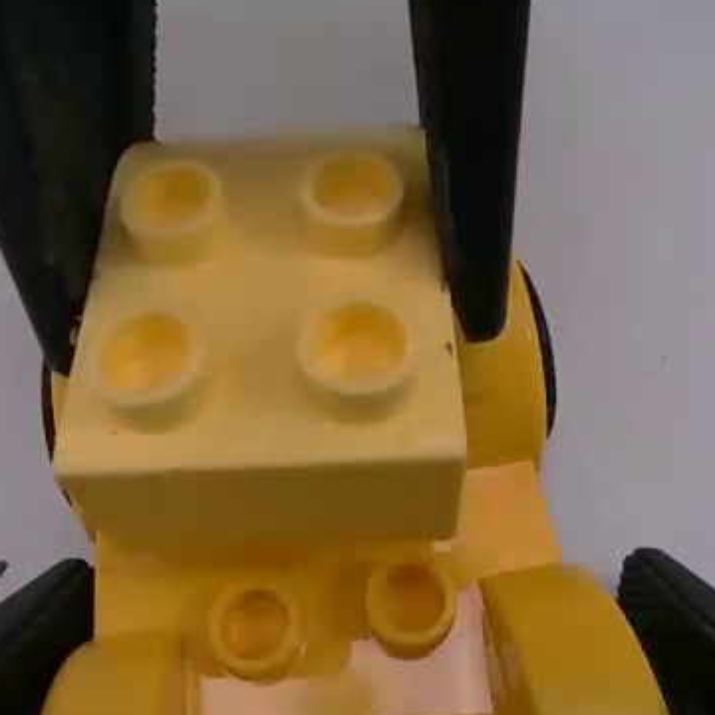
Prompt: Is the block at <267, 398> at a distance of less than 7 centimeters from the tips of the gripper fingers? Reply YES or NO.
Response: YES

